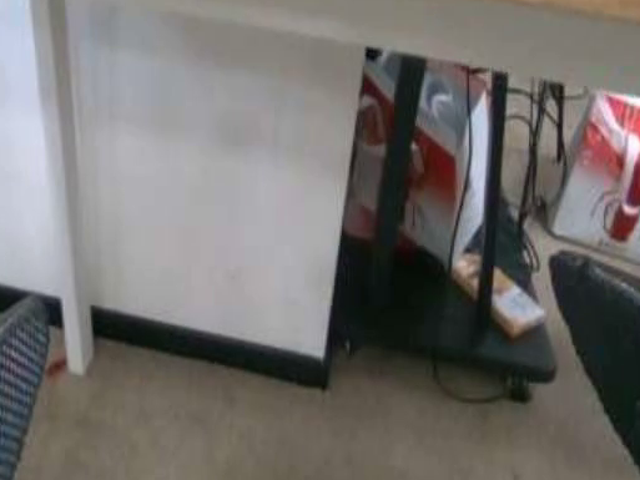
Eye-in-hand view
Query: How far away from the viewer does pixel (416, 220) sit in inches? Return JSON.
Result: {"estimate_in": 50.0}
Query: From where this photo was taken, how far away is pixel (1, 89) in inches? Return JSON.
Result: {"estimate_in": 36.7}
Query: Pixel (301, 177) and pixel (623, 253): which one is nearer to the camera? Return JSON.
Result: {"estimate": "pixel (301, 177)"}
Query: is pixel (216, 443) closer than 30 in to the camera
Return JSON.
Result: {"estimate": false}
Query: Depth reading at pixel (465, 81) in inches? Return JSON.
Result: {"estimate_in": 47.3}
Query: Could you estimate how far pixel (130, 460) is from the camera in inches? Return JSON.
Result: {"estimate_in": 36.5}
